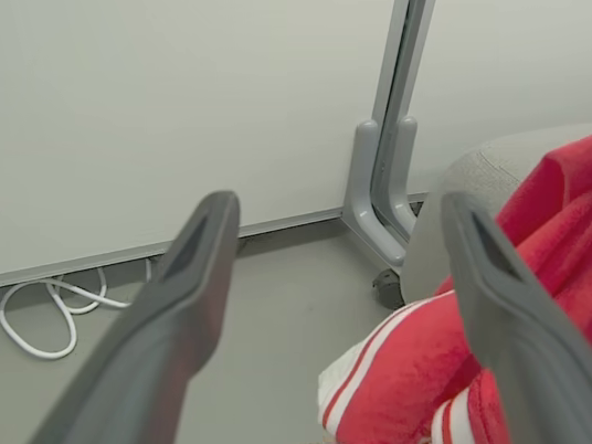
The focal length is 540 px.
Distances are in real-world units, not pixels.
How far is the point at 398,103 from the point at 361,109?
69 mm

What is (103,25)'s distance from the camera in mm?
595

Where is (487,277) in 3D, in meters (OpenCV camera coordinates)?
(0.029, 0.008, 0.080)

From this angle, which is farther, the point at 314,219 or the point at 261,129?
the point at 314,219

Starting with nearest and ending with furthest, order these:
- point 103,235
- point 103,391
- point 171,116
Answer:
point 103,391 < point 171,116 < point 103,235

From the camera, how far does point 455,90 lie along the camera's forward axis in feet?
2.86

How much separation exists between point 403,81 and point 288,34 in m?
0.22

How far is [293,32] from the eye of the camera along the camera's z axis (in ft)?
2.27

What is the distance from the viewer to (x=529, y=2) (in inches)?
32.26

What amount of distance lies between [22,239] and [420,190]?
2.081 ft

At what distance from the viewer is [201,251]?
0.09 metres

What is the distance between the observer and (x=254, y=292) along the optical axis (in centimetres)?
84.4

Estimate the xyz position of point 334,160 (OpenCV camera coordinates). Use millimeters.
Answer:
(62, -97, 848)

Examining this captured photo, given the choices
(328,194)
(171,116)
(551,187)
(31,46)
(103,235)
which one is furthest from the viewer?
(328,194)

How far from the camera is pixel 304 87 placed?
74.6 centimetres

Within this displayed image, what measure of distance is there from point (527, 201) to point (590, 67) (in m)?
0.96

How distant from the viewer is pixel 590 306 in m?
0.16

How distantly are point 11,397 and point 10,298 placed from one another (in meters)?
0.17

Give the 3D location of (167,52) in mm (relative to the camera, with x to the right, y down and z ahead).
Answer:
(-150, -200, 639)

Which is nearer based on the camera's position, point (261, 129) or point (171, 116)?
point (171, 116)

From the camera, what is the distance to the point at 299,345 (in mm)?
766

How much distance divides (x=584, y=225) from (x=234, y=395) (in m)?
0.58
